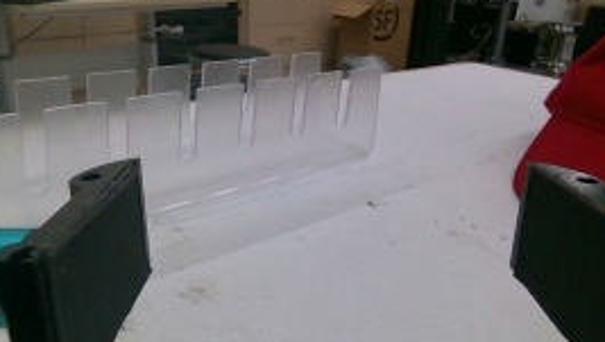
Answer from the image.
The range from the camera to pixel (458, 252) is 25.6 centimetres.
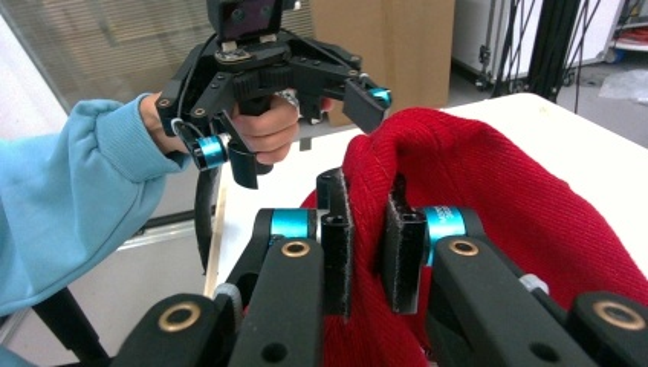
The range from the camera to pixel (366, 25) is 172.2 centimetres.
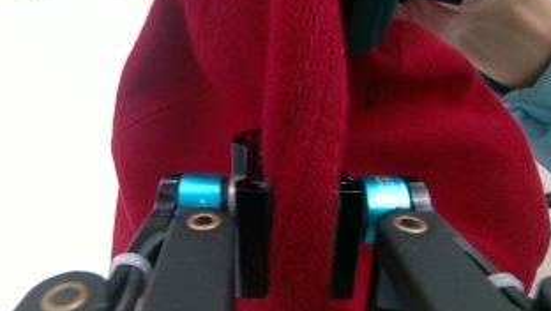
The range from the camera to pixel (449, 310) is 5.5 centimetres.
